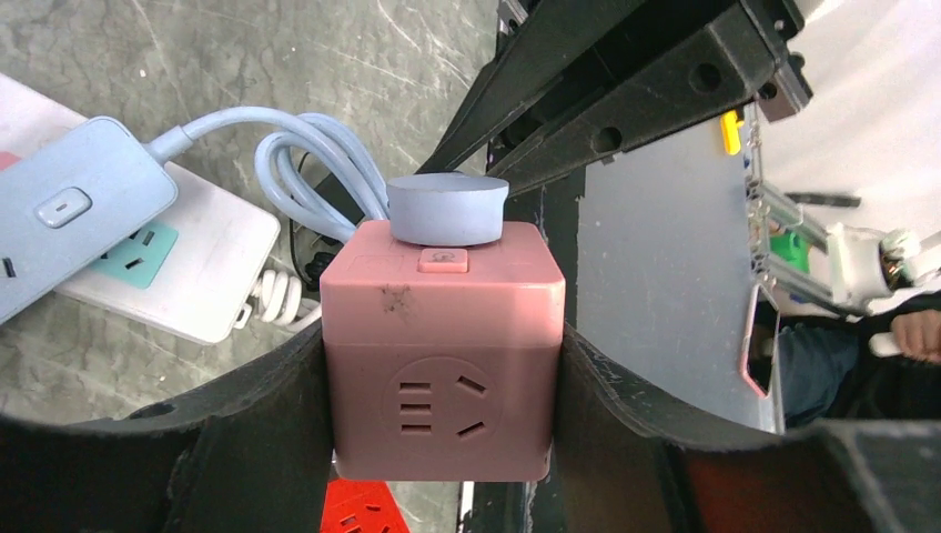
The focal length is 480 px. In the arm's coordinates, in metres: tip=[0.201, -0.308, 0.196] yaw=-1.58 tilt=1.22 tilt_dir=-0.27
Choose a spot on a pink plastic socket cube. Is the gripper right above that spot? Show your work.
Pink plastic socket cube: at (442, 315)
Where the gripper would land: (449, 325)
Offset right in the image ≈ -0.022 m
Offset up in the image ≈ -0.002 m
Image right, in the arm's axes = (cos(yaw), sin(yaw)) = (cos(-1.58), sin(-1.58)) = (-0.009, -1.000)
Image up, in the arm's axes = (-sin(yaw), cos(yaw)) = (1.000, -0.009)
Move = offset right · image right + offset up · image up = -0.022 · (-0.009, -1.000) + (-0.002) · (1.000, -0.009) = (-0.002, 0.022) m
Goal = tip + move = (0.201, -0.308) + (-0.002, 0.022) = (0.199, -0.286) m
Length of the move = √((-0.002)² + 0.022²) = 0.022 m
Lined up (within 0.02 m)? 0.022 ≥ 0.02, so no
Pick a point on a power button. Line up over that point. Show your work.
Power button: at (442, 260)
Where the gripper would land: (449, 325)
Offset right in the image ≈ -0.021 m
Offset up in the image ≈ 0.012 m
Image right, in the arm's axes = (cos(yaw), sin(yaw)) = (cos(-1.58), sin(-1.58)) = (-0.009, -1.000)
Image up, in the arm's axes = (-sin(yaw), cos(yaw)) = (1.000, -0.009)
Move = offset right · image right + offset up · image up = -0.021 · (-0.009, -1.000) + 0.012 · (1.000, -0.009) = (0.012, 0.021) m
Goal = tip + move = (0.201, -0.308) + (0.012, 0.021) = (0.213, -0.287) m
Length of the move = √(0.012² + 0.021²) = 0.024 m
Lined up before the move (within 0.02 m)? 0.024 ≥ 0.02, so no
